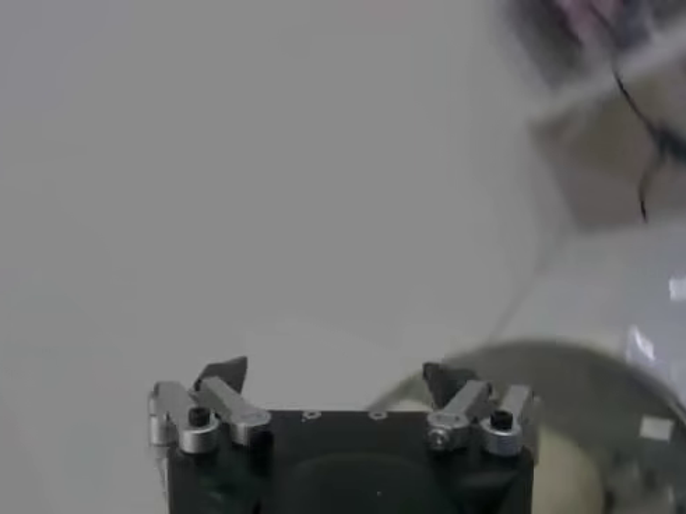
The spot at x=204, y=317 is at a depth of 53.2 cm.
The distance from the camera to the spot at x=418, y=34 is 74.6 cm.
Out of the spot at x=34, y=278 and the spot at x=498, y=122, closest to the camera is the spot at x=34, y=278.
